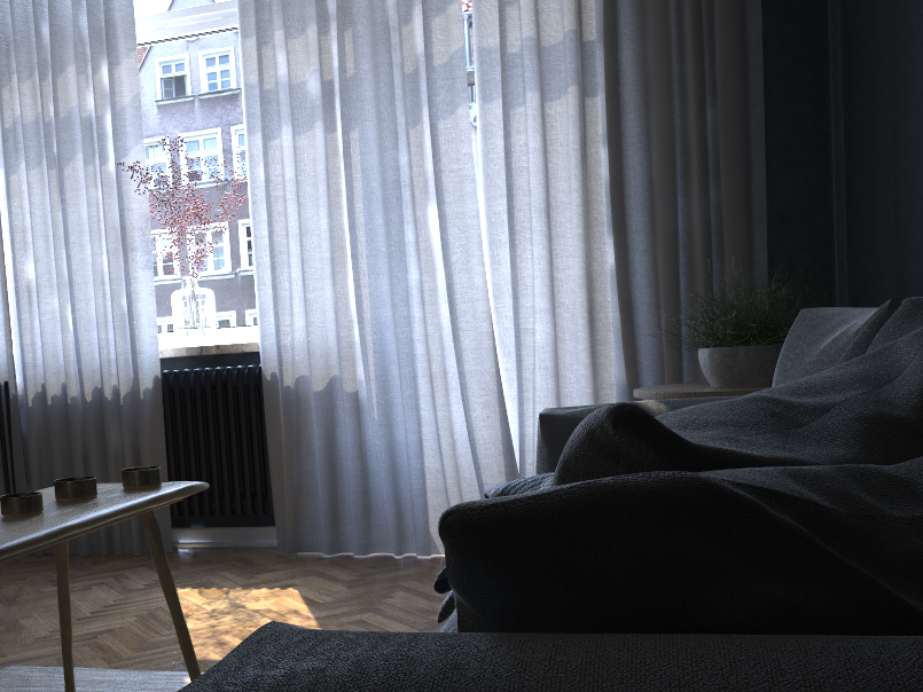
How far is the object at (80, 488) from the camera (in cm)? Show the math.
Endpoints: (0, 506), (159, 472)
True span ≈ 27.6 cm
Span in pixels = √((159 − 0)² + (506 − 472)²) = 163 px
Focal length ≈ 1020 px
Distance = focal length × true span / span in pixels = 1020 × 27.6 / 163 = 172.7 cm
